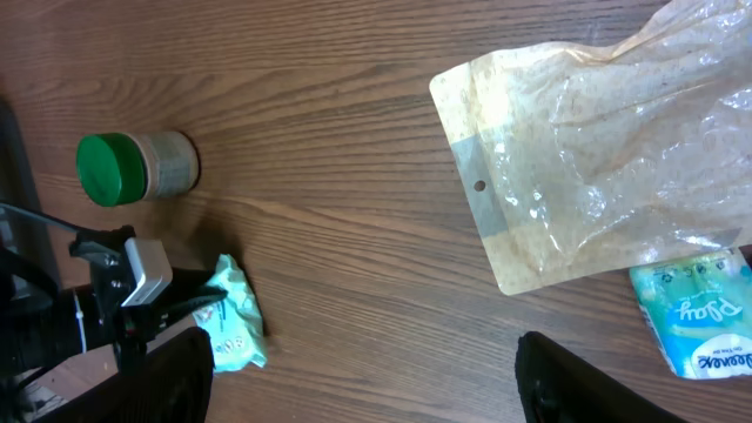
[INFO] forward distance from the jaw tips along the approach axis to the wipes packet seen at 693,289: 10.1 centimeters.
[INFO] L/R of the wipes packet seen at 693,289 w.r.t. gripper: Right.
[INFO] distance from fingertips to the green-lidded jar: 32.5 centimeters.
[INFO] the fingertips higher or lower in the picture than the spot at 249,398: Higher.
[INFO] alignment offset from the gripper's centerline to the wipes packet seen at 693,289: 17.7 centimeters to the right / 5.6 centimeters down.
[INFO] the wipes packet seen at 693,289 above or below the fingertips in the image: Above.
